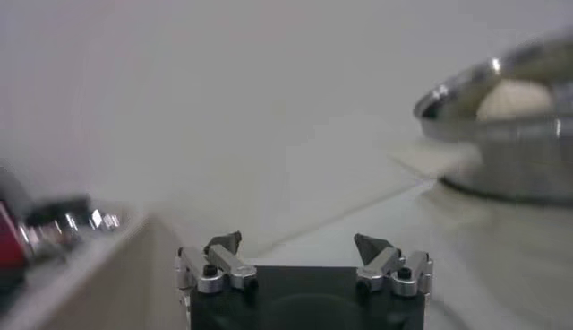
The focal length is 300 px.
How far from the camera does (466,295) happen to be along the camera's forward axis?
0.343 m

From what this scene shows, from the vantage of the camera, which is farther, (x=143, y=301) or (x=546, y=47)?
(x=143, y=301)

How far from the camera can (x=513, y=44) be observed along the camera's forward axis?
0.565 m

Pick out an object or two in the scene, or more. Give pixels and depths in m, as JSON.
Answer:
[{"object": "baozi", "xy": [515, 99], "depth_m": 0.333}]

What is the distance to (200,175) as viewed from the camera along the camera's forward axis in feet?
2.044

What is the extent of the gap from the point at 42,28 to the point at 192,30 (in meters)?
0.275

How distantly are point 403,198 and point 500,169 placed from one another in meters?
0.382

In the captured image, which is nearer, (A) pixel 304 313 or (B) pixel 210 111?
(A) pixel 304 313

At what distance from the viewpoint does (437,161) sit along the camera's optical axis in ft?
0.837

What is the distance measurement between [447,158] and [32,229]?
2.286ft

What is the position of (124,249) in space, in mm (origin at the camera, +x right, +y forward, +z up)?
(-372, 667, -190)

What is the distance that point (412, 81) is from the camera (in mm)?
581

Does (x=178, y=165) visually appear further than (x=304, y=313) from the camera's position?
Yes

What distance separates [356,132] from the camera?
60.7 cm

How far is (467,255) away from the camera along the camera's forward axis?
0.396m

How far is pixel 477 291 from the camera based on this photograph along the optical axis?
340 mm

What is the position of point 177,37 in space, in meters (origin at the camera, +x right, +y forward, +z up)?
(-0.208, 0.553, 0.243)

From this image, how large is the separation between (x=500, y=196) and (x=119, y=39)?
0.640m
